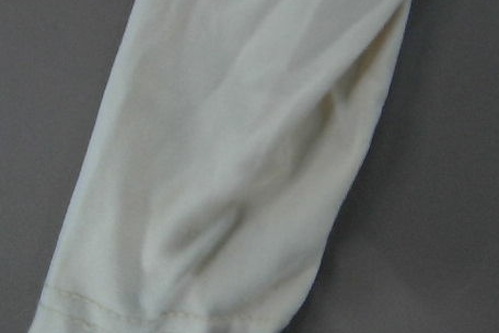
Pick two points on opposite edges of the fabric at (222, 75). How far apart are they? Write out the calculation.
Physical size ≈ 8.5 cm
Edge pixels: (123, 35), (371, 135)
Size in the image = sqrt((371 - 123)^2 + (135 - 35)^2) = 267 px
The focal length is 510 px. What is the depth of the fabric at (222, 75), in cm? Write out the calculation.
Depth = focal length * physical size / size in the image = 510 * 8.5 / 267 = 16.2 cm
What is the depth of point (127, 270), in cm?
15.8
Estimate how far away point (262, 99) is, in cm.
16.0
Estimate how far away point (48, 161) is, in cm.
17.3
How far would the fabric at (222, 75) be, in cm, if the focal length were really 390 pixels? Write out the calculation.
Depth = focal length * physical size / size in the image = 390 * 8.5 / 267 = 12.4 cm
